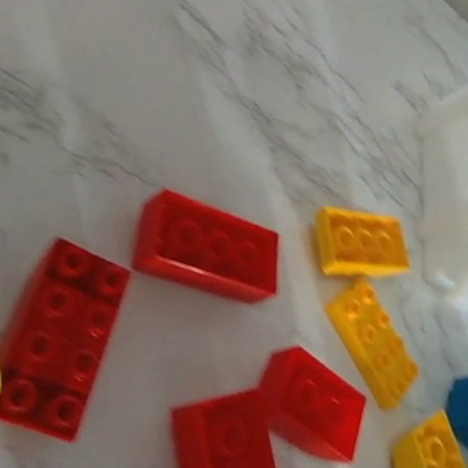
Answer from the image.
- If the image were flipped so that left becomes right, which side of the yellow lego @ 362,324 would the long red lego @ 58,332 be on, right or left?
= right
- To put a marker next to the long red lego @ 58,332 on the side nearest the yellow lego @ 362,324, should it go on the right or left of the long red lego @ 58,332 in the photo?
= right
